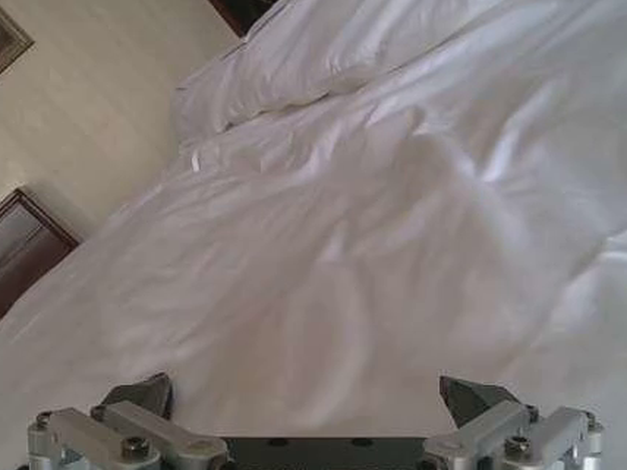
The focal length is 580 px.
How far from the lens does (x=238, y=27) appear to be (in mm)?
3375

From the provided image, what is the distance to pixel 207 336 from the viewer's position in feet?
1.54

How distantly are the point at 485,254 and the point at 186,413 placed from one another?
0.24m

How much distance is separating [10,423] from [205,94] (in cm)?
77.3

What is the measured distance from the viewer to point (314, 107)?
0.84m

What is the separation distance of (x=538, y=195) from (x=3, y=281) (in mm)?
2945

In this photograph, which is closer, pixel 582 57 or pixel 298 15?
pixel 582 57

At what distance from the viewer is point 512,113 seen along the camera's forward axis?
0.36 m

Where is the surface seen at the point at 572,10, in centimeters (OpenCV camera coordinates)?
(18.2, -15.8, 42.1)

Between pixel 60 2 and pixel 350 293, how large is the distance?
3.39m

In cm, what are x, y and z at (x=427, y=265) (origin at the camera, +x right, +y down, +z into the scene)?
(5.8, 1.6, 30.1)

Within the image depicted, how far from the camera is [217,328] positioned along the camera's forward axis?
46.5cm

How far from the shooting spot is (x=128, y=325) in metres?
0.60

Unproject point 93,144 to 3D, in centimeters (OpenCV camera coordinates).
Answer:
(-127.0, -52.3, 325.1)

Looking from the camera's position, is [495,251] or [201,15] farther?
[201,15]

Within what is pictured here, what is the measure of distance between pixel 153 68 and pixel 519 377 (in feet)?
11.31

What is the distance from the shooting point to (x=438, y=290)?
281 millimetres

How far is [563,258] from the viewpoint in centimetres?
24.6

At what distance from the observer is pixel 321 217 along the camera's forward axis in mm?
489

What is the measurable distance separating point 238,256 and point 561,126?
1.075 ft

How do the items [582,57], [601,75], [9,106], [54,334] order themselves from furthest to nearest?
[9,106], [54,334], [582,57], [601,75]

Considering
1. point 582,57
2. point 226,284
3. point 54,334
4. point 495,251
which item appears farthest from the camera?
point 54,334

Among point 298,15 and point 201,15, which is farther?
point 201,15
